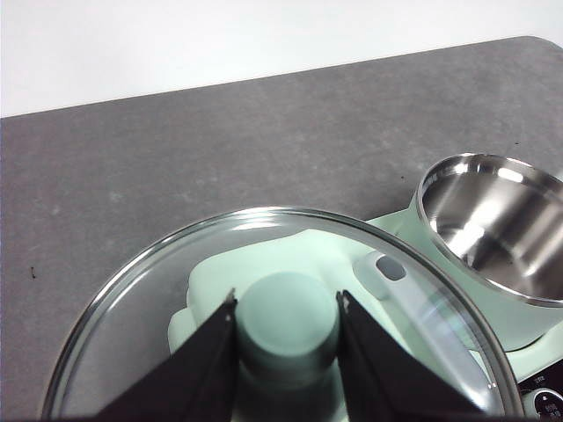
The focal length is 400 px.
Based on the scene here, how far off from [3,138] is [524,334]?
633mm

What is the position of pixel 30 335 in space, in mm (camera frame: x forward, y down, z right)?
(364, 113, -234)

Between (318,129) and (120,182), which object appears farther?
(318,129)

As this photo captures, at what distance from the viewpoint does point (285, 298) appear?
11.2 cm

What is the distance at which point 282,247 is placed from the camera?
0.188m

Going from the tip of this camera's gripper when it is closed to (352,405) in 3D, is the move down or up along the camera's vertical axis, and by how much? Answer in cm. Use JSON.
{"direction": "down", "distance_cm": 1.8}

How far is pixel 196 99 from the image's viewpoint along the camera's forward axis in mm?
629

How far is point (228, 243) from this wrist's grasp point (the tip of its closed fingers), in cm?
6.2

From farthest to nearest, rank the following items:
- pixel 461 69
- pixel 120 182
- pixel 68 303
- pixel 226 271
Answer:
1. pixel 461 69
2. pixel 120 182
3. pixel 68 303
4. pixel 226 271

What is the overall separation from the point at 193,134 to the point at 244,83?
0.155 m

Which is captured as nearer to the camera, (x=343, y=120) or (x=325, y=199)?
(x=325, y=199)

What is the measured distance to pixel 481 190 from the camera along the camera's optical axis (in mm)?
396

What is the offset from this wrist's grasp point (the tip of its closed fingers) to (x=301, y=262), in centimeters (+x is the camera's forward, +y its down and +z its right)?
(5.2, -0.3, 0.6)

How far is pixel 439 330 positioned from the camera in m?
0.167

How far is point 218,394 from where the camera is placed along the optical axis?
88 mm

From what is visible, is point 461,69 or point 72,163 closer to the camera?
point 72,163

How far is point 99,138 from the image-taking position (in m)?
0.548

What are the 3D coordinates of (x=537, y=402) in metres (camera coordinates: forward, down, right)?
(0.296, 0.142, 0.185)

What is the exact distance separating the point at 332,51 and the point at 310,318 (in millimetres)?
679

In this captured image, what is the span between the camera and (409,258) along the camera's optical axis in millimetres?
181

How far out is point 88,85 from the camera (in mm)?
576

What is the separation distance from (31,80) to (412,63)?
2.057 feet

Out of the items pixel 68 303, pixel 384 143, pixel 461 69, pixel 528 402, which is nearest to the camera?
pixel 528 402

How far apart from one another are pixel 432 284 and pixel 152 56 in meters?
0.548

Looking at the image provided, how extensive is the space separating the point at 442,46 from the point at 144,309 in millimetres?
830

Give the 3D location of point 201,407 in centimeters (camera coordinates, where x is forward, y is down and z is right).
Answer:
(7.7, 3.7, -1.6)

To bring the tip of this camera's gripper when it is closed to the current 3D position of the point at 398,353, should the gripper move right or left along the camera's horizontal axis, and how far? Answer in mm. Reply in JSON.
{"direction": "right", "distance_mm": 23}
